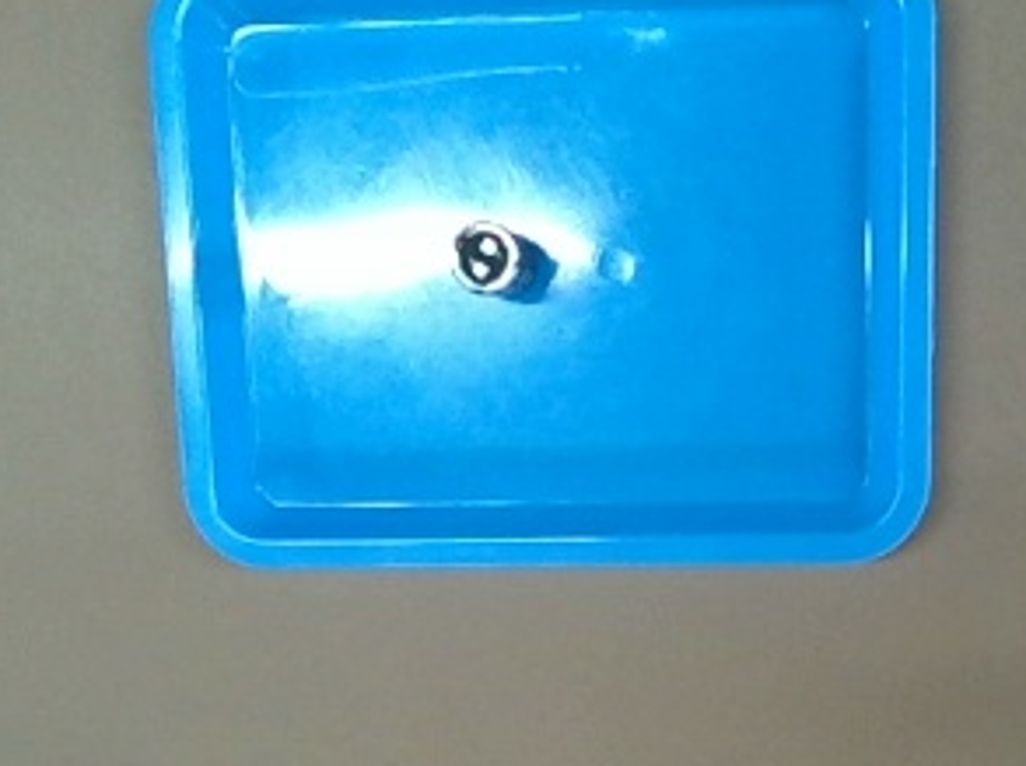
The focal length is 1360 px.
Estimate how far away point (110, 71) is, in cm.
60.5
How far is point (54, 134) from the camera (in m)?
0.611
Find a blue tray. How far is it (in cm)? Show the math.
Pixel: (551, 229)
Edges: (167, 251), (931, 245)
Size in pixels = √((931 − 167)² + (251 − 245)²) = 764 px
Physical size ≈ 33.2 cm
Distance from the camera = focal length × physical size / size in pixels = 1360 × 33.2 / 764 = 59.1 cm
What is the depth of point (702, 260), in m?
0.608
